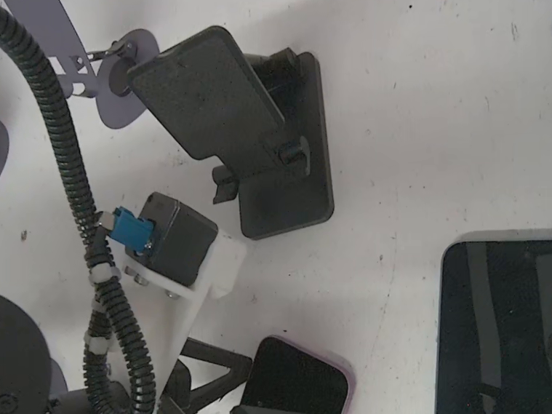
- Along the viewing direction, how far away is pixel 484,258?
- Approximately 26.3 centimeters.
- Along the viewing direction, how far away is pixel 28,374?
- Approximately 13.2 centimeters.
- Along the viewing direction, how far away is pixel 453,30?
- Approximately 31.4 centimeters.
- Along the viewing direction, how far away is pixel 250,386?
- Approximately 31.8 centimeters.
- Along the viewing direction, how far away is pixel 509,60?
- Approximately 29.2 centimeters.
